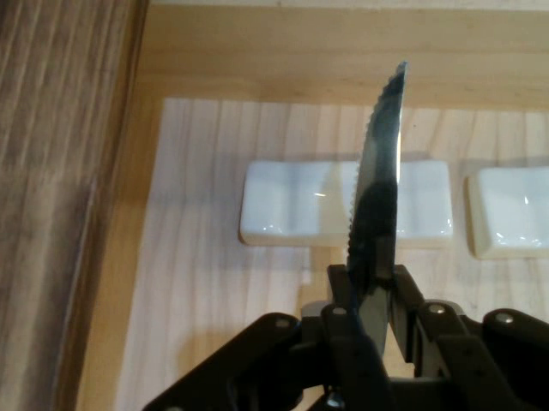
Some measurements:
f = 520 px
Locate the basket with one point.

no basket visible

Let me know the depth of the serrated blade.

6 inches

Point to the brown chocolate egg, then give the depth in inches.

not in this picture

